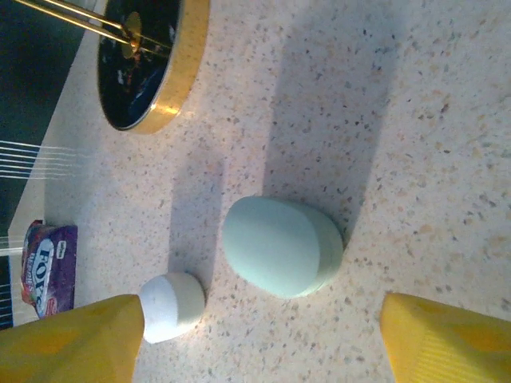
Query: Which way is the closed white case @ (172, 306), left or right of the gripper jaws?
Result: Left.
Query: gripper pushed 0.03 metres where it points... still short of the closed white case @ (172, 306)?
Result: Yes.
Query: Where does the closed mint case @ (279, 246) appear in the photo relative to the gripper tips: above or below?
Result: Above.
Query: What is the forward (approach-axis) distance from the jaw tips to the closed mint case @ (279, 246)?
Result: 4.1 centimetres.
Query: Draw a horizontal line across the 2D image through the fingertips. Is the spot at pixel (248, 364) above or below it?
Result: Below.
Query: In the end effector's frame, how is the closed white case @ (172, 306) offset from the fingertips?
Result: Left 5.4 centimetres, down 7.5 centimetres, forward 7.4 centimetres.
